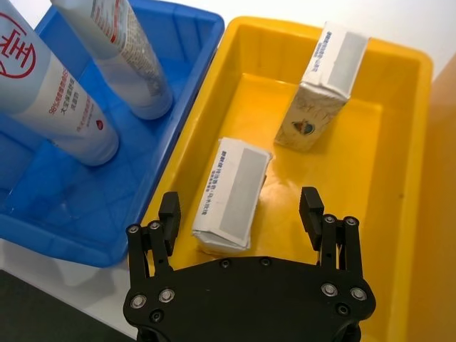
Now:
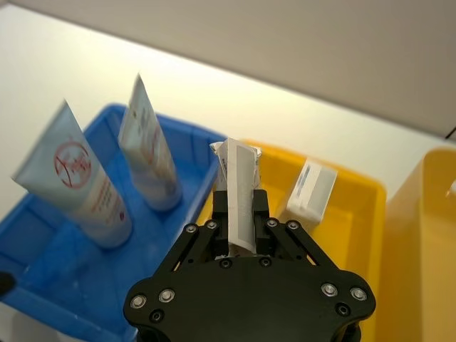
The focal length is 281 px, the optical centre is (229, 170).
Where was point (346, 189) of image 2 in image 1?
[376, 70]
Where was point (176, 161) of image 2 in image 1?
[162, 60]
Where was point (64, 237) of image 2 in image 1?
[44, 158]
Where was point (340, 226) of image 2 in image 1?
[366, 121]
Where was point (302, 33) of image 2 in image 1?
out of view
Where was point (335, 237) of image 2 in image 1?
[360, 134]
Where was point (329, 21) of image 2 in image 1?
out of view
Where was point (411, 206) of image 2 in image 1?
out of view
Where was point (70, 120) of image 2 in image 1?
out of view
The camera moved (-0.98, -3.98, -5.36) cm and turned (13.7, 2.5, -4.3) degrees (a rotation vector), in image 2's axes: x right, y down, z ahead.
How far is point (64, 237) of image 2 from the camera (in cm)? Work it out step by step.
Same point in image 1: (44, 158)
Lens distortion: small
Corrected for the turn = (44, 158) rotated by (-13.7, -2.5, 4.3) degrees = (22, 211)
Parallax in x = 22 - 64 = -42 px
Pixels from centre = 22 - 229 = -207 px
Depth = (focal length · move right - pixels from centre · move ahead) / parallax = (281 · (-0.98) - (-207) · (-5.36)) / (-42) = (-275.38 - 1109.52) / (-42) = -1384.9 / (-42) = 33.0 cm
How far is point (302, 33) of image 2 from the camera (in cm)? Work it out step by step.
Same point in image 1: out of view, so can't triangulate
Depth ≈ 40.5 cm
